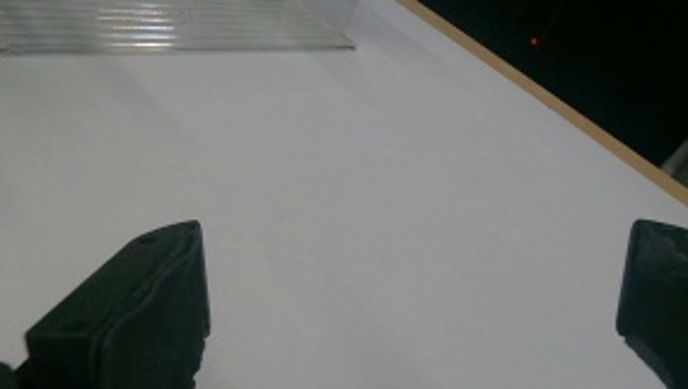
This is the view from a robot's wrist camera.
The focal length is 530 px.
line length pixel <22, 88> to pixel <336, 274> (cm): 17
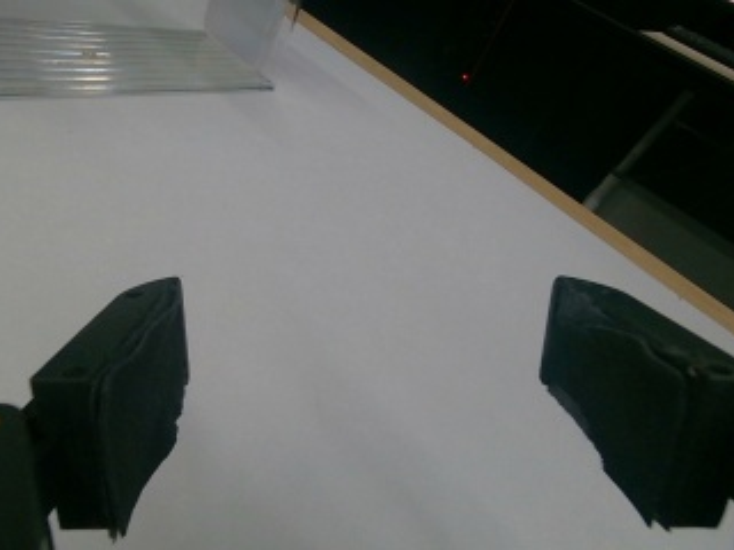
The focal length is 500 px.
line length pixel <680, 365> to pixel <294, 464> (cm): 13
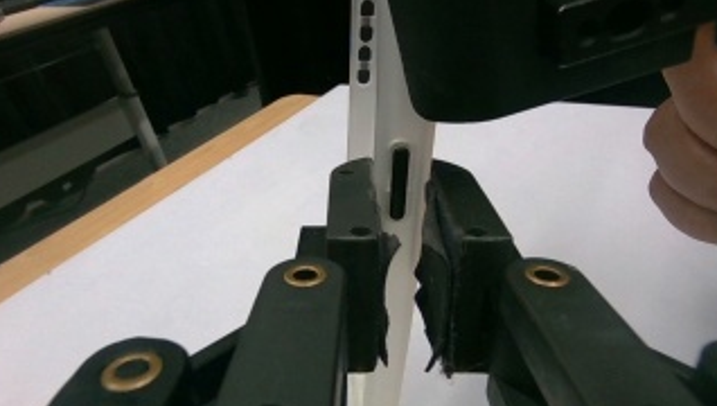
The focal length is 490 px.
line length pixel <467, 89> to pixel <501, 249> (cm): 3
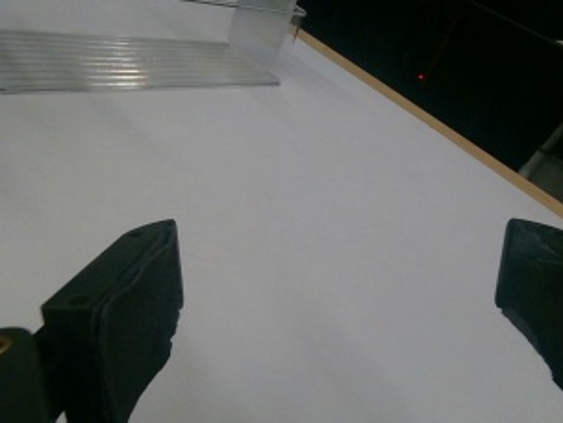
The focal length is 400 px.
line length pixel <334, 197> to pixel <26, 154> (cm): 19
